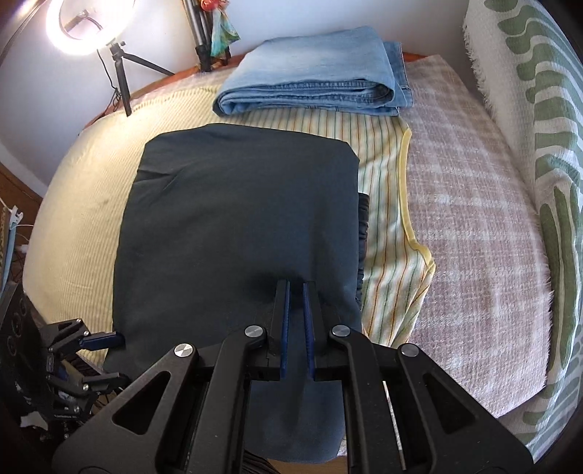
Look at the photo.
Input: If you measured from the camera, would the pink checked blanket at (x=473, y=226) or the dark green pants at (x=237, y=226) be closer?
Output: the dark green pants
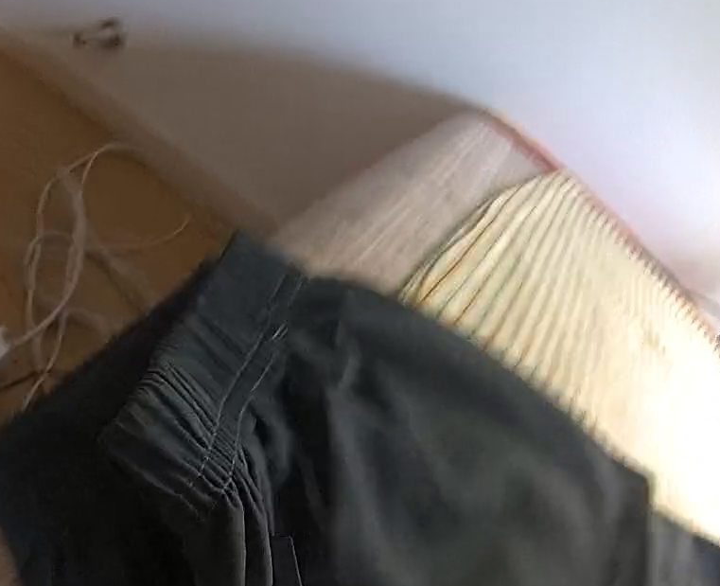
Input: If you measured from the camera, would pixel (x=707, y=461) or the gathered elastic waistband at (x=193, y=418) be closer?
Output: the gathered elastic waistband at (x=193, y=418)
